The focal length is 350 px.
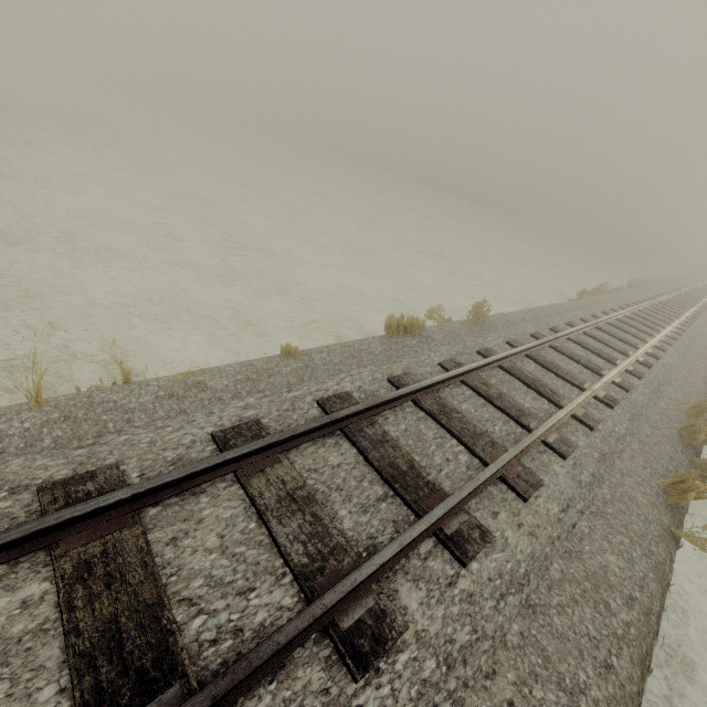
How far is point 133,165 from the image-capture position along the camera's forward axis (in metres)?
16.9

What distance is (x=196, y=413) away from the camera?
4.14 metres

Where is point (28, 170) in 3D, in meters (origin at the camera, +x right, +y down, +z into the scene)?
(-11.28, -6.34, 12.26)

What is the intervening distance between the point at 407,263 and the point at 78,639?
16642 millimetres

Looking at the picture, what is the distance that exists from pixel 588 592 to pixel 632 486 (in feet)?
8.36

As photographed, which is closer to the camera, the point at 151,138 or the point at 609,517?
the point at 609,517

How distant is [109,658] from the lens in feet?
7.07

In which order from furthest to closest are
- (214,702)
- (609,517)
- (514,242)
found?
(514,242), (609,517), (214,702)

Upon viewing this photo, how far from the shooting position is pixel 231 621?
8.27 feet

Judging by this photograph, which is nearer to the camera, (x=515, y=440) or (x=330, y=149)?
(x=515, y=440)

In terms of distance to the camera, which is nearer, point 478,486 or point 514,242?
point 478,486

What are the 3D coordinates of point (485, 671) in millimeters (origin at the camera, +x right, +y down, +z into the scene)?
(1059, 2548, 2836)

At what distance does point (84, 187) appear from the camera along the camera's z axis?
1266 cm

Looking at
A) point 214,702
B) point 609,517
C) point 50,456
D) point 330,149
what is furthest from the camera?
point 330,149

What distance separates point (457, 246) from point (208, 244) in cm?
1788

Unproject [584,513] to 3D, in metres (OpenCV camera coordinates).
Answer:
(3.03, 2.09, 4.63)

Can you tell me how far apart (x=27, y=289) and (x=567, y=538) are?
10.1m

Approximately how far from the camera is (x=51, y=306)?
684cm

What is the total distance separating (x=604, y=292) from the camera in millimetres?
19453

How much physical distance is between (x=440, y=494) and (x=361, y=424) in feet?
4.05

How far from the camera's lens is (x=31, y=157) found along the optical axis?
13.4 meters

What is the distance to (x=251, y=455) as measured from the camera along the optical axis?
3615 millimetres
